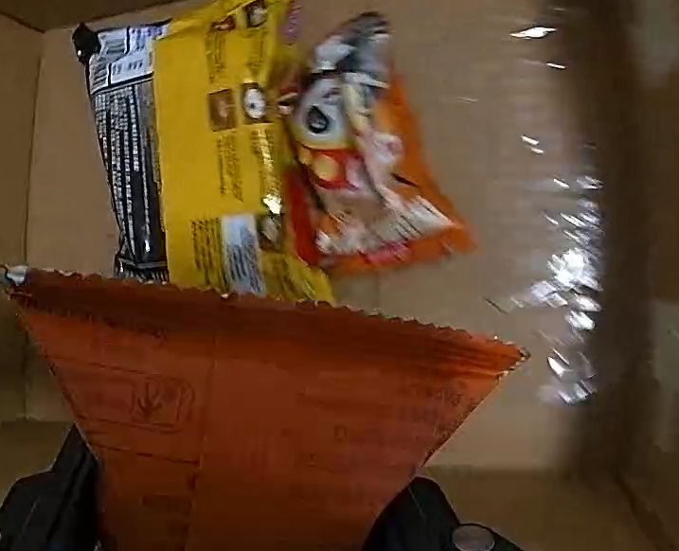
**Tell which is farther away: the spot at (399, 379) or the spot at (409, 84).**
the spot at (409, 84)

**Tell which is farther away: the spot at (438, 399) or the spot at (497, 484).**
the spot at (497, 484)

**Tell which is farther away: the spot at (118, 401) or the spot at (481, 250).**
the spot at (481, 250)

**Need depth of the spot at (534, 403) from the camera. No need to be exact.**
250 mm

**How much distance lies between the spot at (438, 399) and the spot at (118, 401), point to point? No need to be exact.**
45 mm

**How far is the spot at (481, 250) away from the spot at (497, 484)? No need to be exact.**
102 mm

